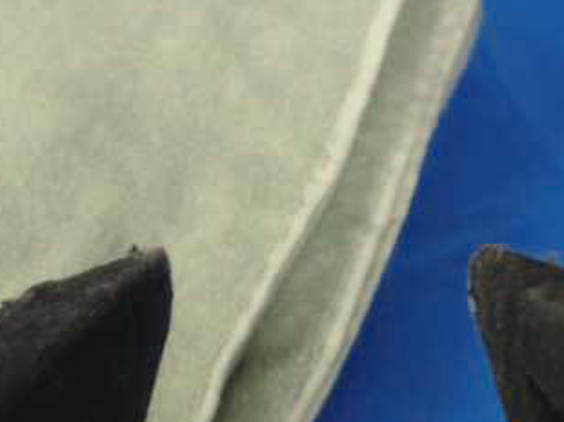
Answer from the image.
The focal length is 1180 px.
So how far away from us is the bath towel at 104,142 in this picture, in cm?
Somewhere near 41.3 centimeters.

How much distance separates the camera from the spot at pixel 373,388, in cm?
It's about 43.1 centimeters away.

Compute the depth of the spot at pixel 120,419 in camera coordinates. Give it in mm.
It's roughly 133 millimeters from the lens.

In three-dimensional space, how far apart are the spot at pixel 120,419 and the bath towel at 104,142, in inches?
My estimate is 11.3 inches.

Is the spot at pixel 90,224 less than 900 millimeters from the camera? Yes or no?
Yes.

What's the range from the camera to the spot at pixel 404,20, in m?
Looks like 0.416 meters.

